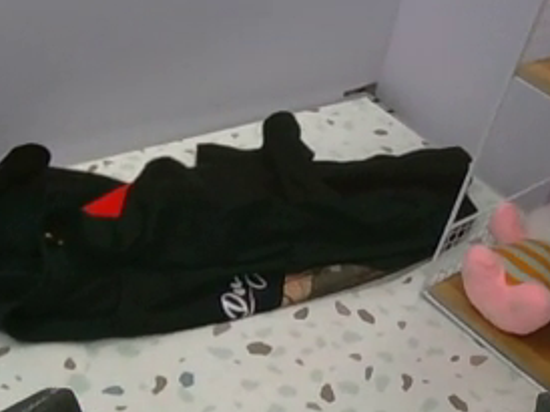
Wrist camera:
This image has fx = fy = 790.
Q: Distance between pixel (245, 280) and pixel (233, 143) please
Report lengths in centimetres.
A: Approximately 25.3 cm.
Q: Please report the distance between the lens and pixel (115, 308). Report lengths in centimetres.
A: Approximately 65.2 cm.
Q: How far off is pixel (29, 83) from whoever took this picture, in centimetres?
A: Approximately 77.1 cm.
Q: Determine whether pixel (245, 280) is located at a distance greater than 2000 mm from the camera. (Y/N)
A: N.
